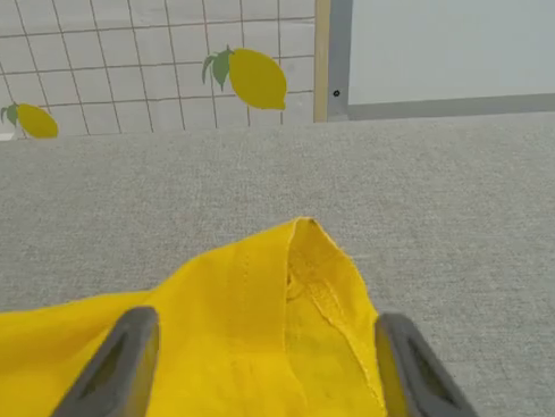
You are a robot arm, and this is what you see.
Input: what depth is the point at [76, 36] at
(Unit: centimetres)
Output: 79.0 centimetres.
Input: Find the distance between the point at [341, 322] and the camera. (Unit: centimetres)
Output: 17.9 centimetres.
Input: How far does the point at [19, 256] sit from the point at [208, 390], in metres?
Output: 0.114 metres.
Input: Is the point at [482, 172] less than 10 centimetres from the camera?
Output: No.
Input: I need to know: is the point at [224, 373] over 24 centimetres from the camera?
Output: No.
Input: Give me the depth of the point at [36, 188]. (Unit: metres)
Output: 0.276 metres.
